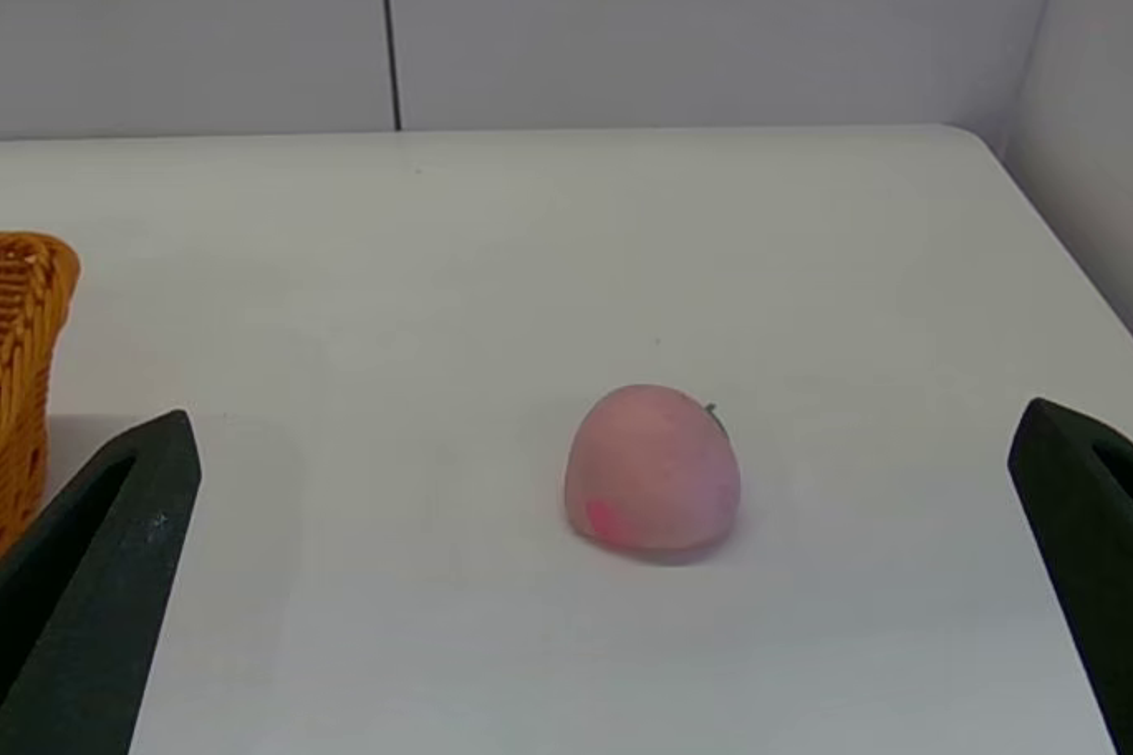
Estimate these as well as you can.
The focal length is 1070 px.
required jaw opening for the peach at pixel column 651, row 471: 2.5 inches.
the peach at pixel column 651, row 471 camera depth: 14.9 inches.
